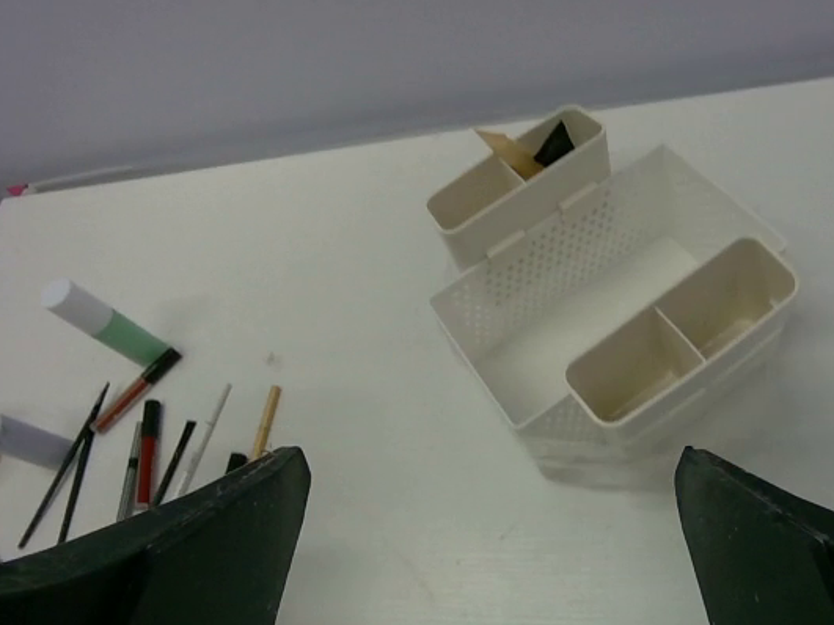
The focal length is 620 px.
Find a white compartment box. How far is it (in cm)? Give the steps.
Position in the image: (487, 204)
Edge pixels: (442, 238), (604, 132)
Size in pixels = √((604 - 442)² + (238 - 132)²) = 194 px
Actual size ≈ 12.4 cm
Depth = focal length · actual size / size in pixels = 620 · 12.4 / 194 = 39.6 cm
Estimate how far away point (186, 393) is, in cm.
56.9
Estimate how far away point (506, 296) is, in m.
0.46
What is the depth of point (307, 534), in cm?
47.4
